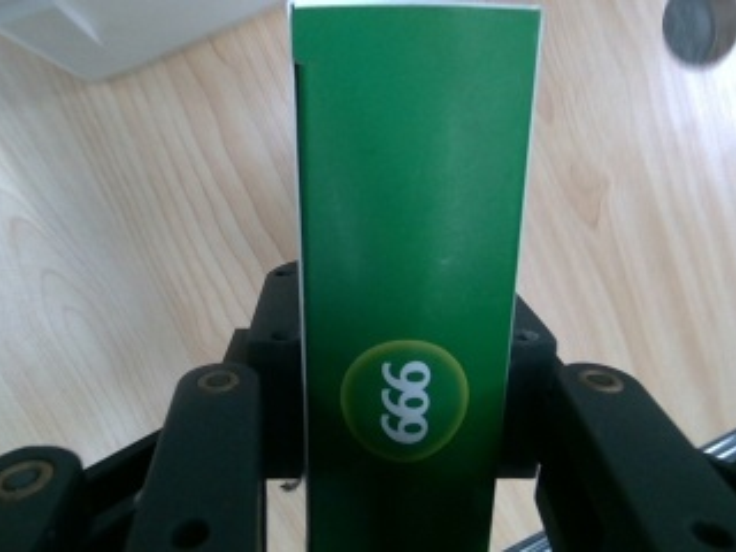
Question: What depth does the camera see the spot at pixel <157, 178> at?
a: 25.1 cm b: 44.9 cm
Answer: a

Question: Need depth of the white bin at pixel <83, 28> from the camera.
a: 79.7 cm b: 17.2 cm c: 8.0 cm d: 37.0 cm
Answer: b

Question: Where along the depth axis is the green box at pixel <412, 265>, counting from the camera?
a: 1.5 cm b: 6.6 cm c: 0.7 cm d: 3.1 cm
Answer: b

